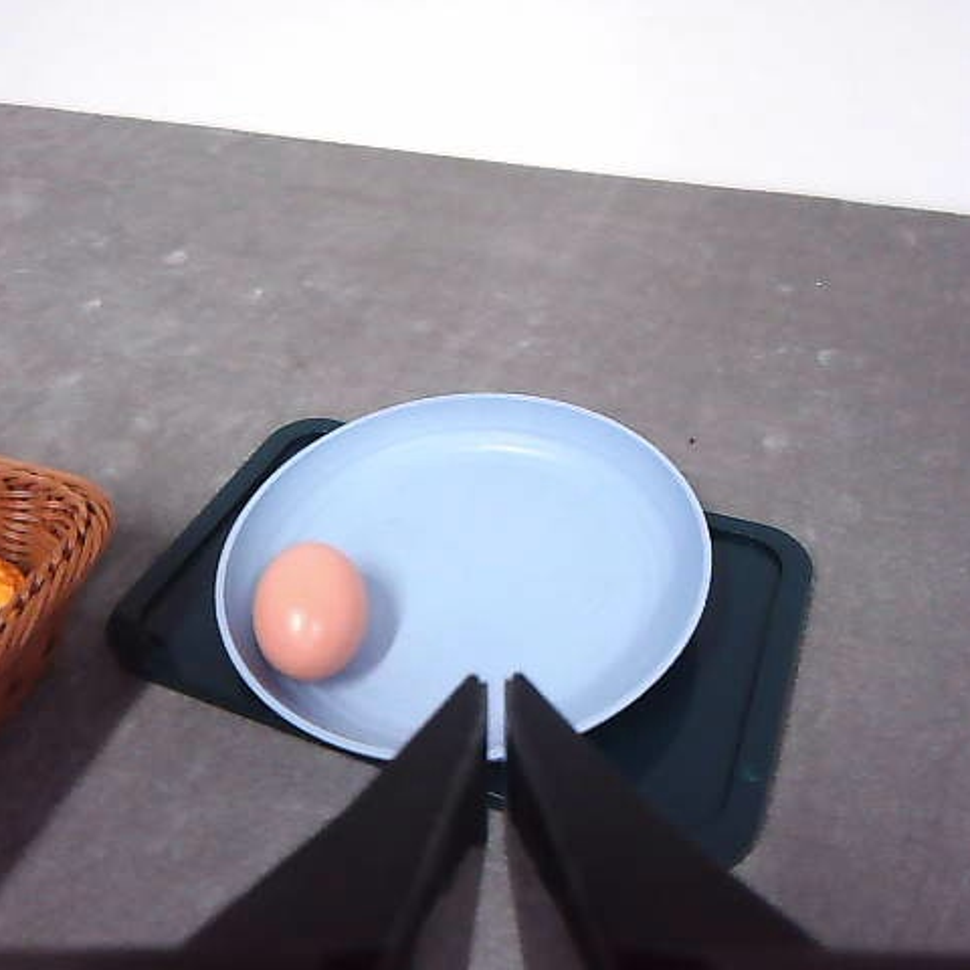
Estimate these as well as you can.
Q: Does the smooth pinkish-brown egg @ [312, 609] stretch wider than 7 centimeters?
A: no
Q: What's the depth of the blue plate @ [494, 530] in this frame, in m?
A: about 0.405 meters
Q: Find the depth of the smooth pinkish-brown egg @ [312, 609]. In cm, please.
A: about 33.7 centimeters
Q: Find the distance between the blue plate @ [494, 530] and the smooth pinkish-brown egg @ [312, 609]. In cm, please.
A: about 9.9 centimeters
